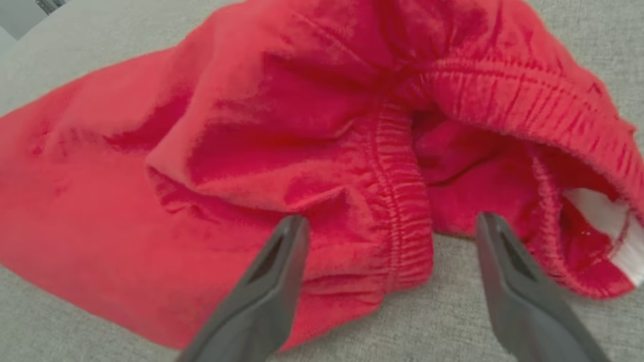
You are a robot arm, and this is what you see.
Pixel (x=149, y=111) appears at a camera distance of 7 inches.
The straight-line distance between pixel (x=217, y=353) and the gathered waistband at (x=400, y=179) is 3 inches.
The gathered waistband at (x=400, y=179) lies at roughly 5 inches from the camera.
